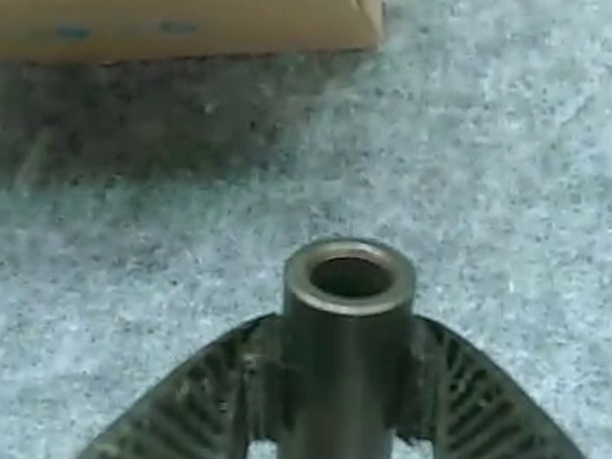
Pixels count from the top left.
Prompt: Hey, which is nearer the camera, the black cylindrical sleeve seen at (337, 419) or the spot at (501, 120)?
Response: Closer: the black cylindrical sleeve seen at (337, 419)

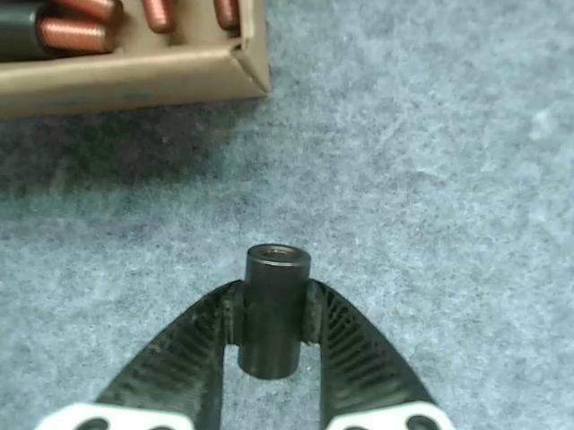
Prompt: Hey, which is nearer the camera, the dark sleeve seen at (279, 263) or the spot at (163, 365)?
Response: Closer: the spot at (163, 365)

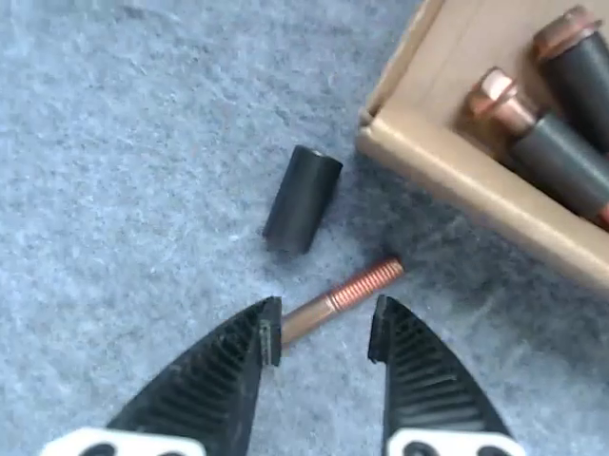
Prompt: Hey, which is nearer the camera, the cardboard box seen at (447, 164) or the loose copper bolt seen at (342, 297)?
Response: Closer: the cardboard box

